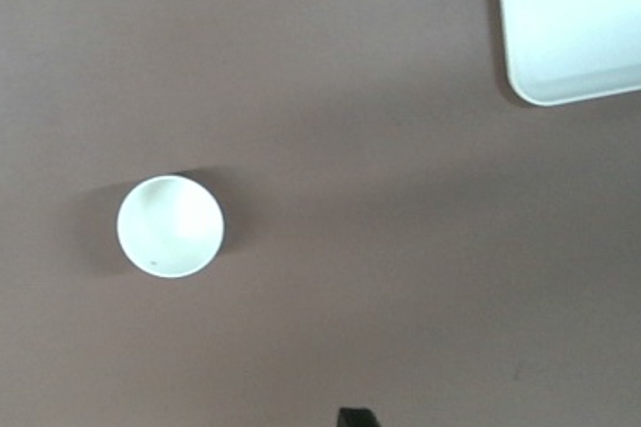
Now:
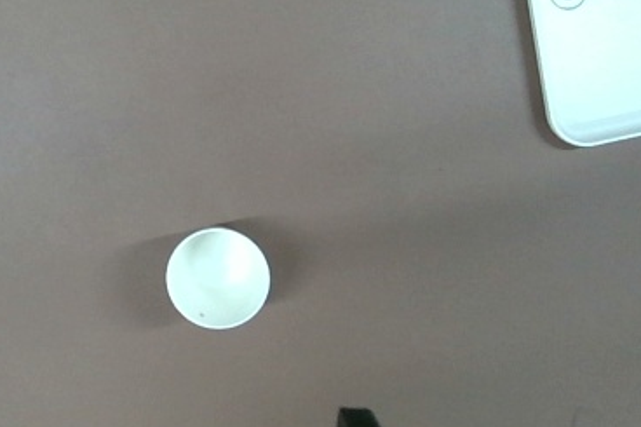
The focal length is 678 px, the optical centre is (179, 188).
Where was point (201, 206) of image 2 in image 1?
[157, 154]
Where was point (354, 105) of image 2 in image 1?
[316, 55]
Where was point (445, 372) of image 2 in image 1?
[394, 325]
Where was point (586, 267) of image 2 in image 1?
[537, 225]
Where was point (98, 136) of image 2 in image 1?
[53, 79]
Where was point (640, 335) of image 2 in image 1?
[584, 293]
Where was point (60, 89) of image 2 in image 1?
[14, 29]
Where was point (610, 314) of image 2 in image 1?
[557, 272]
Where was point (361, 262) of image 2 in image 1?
[317, 214]
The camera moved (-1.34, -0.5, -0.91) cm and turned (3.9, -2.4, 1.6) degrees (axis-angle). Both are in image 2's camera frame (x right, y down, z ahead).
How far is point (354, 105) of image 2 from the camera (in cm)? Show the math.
In image 1: (316, 55)
Lens distortion: small
Corrected for the turn = (316, 55) rotated by (-3.9, 2.4, -1.6) degrees = (341, 97)
Shift in x = 341 - 354 = -13 px
Pixels from centre = 341 - 179 = 162 px
Depth = (focal length * move right - pixels from centre * move ahead) / shift = (678 * (-1.34) - 162 * (-0.91)) / (-13) = (-908.52 - (-147.42)) / (-13) = -761.1 / (-13) = 58.5 cm
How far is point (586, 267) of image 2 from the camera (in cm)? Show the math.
In image 1: (537, 225)
Lens distortion: small
Corrected for the turn = (537, 225) rotated by (-3.9, 2.4, -1.6) degrees = (578, 262)
Shift in x = 578 - 586 = -8 px, too small to triangulate
Depth ≈ 58.9 cm
